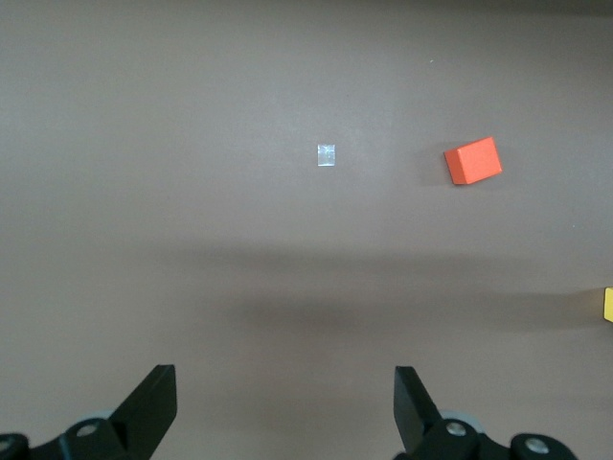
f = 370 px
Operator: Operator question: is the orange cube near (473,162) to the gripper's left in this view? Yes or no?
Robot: no
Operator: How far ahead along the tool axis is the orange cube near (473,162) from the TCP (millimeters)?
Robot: Around 330 millimeters forward.
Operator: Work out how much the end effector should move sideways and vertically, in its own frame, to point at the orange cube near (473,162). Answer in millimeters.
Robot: Move 224 millimeters right and 127 millimeters up.
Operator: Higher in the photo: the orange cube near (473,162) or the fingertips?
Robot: In the photo, the orange cube near (473,162) appears higher than the fingertips.
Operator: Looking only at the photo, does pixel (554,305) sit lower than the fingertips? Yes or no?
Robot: No.
